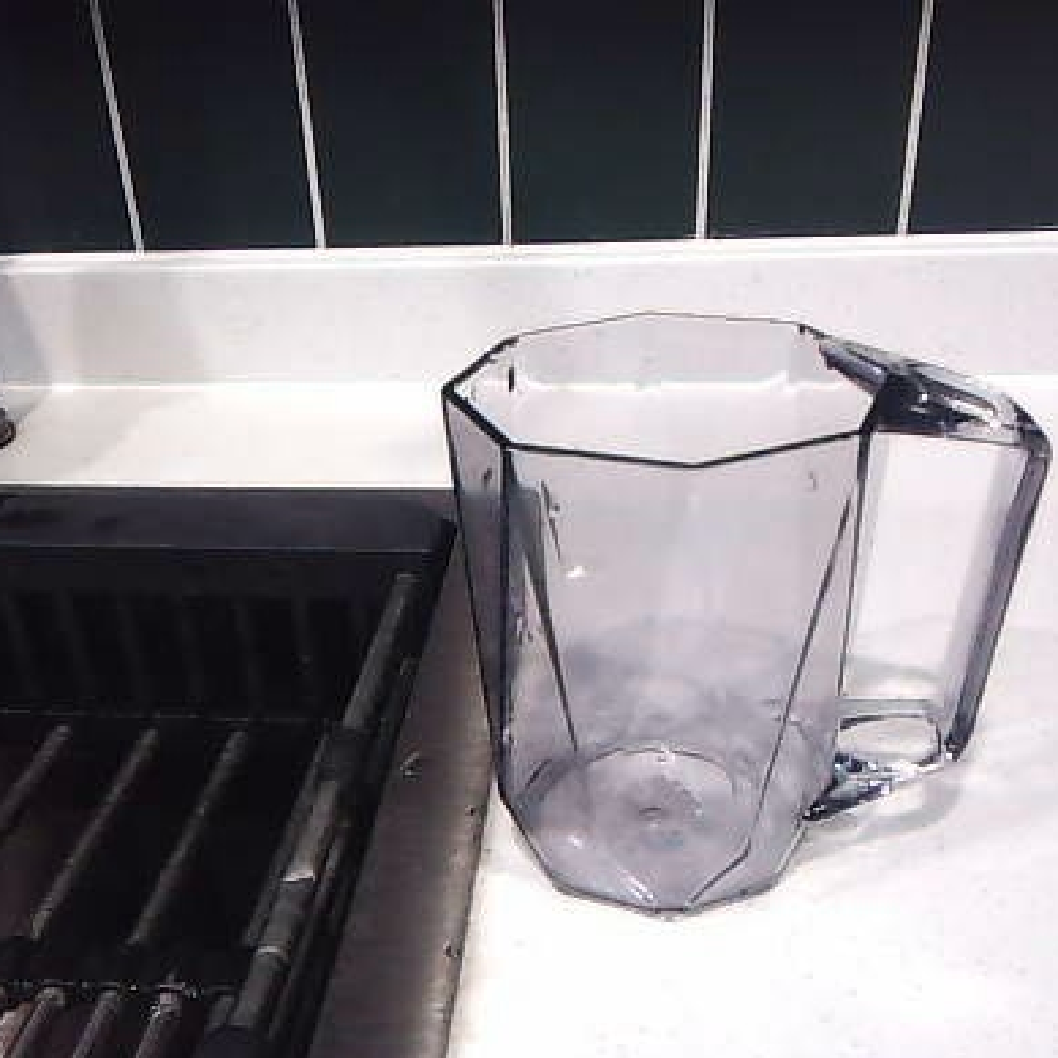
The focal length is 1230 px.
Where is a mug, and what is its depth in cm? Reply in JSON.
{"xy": [686, 616], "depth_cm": 21.2}
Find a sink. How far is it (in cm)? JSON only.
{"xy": [414, 898], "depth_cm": 25.0}
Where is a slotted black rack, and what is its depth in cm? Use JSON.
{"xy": [6, 871], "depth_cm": 37.5}
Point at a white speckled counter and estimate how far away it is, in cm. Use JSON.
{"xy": [958, 1034], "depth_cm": 22.3}
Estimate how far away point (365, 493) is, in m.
0.423
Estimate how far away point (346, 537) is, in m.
0.394
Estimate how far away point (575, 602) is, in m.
0.214
